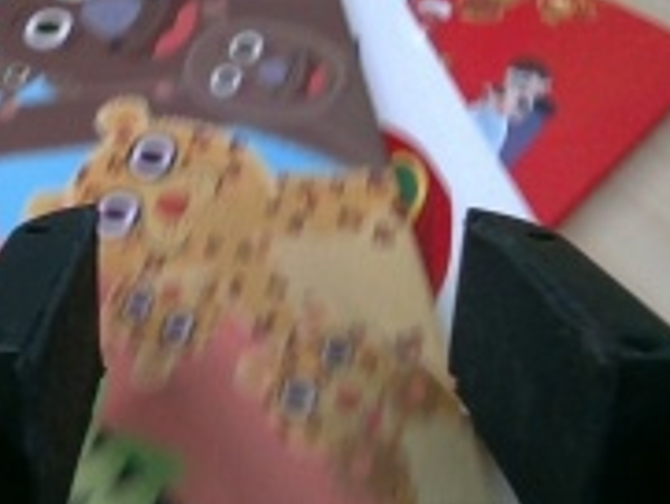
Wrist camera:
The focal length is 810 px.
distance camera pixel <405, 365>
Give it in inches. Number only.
4.0
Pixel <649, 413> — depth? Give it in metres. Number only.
0.073
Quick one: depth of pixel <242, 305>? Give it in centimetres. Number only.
12.1
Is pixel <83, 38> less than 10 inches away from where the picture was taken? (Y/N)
Y
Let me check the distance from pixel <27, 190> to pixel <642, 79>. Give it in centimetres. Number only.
12.9
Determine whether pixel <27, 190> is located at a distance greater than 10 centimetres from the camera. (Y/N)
Y
